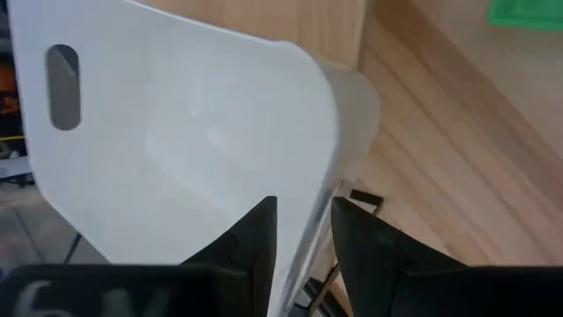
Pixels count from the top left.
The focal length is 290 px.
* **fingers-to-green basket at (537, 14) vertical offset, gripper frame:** 8.5 centimetres up.
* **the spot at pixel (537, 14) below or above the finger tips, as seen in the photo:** Above.
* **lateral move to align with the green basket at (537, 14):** 17.1 centimetres right.
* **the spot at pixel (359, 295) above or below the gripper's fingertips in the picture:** Below.
